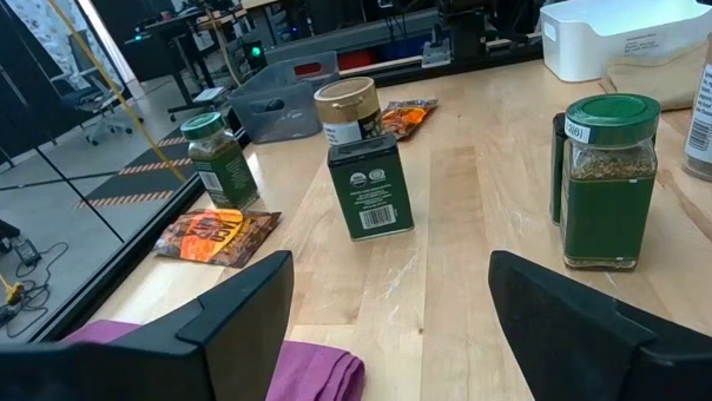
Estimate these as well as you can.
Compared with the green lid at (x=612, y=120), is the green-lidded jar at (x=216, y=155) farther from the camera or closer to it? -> farther
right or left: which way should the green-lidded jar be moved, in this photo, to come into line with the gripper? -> right
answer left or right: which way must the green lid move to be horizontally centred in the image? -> left
